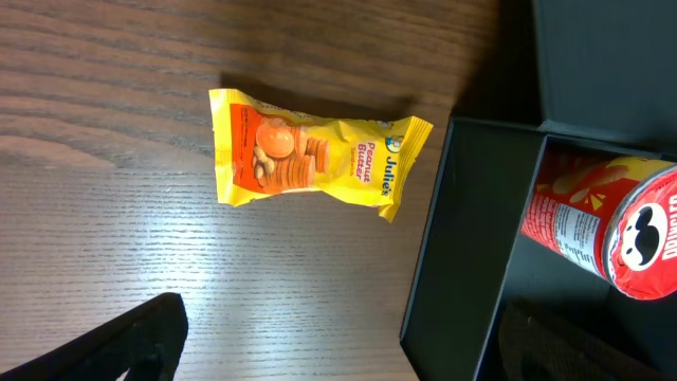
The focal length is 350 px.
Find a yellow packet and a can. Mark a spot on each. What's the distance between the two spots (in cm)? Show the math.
Yellow packet: at (288, 151), depth ≈ 18.4 cm
Can: at (600, 217), depth ≈ 17.6 cm
Difference in the image plane ≈ 16.6 cm
Depth difference = 18.4 - 17.6 = 0.8 cm
Straight-line distance = √(difference in the image plane² + depth difference²) = √(16.6² + 0.8²) = 16.6 cm
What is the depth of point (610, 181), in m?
0.179
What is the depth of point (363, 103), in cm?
21.7
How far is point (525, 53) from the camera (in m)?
0.233
